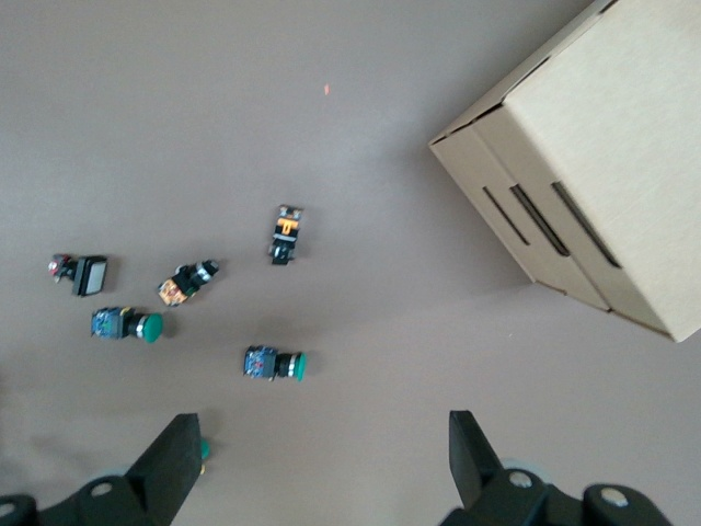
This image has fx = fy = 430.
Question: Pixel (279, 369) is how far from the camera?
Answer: ~56.6 cm

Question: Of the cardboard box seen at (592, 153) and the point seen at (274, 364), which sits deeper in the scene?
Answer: The point seen at (274, 364)

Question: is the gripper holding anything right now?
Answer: no, nothing between the fingers

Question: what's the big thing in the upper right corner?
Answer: It's a plain cream or beige box with dark slots cut into one side.

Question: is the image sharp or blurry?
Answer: a bit soft, but objects are clear enough

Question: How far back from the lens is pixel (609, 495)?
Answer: ~9.5 cm

